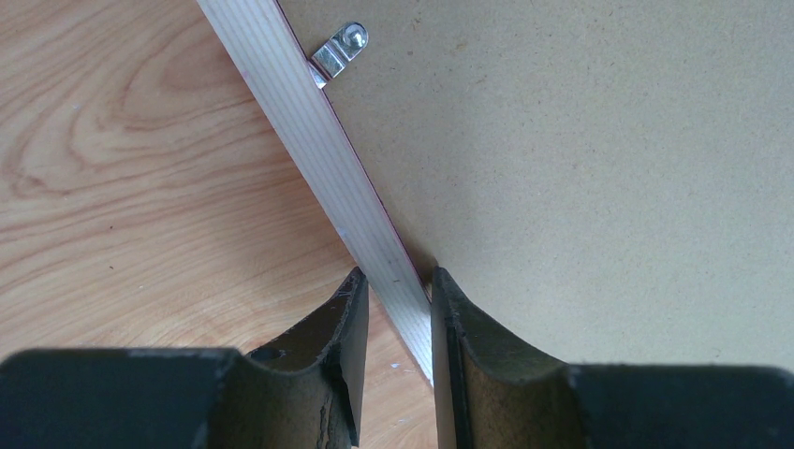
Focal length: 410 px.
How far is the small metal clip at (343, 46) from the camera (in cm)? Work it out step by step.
Actual span ≈ 1.9 cm
Edge pixels: (314, 76), (363, 27)
Span in pixels = √((363 - 314)² + (76 - 27)²) = 69 px
Distance = focal length · actual span / span in pixels = 410 · 1.9 / 69 = 11.3 cm
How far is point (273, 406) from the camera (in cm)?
4.3
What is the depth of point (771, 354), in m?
0.21
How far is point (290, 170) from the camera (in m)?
0.13
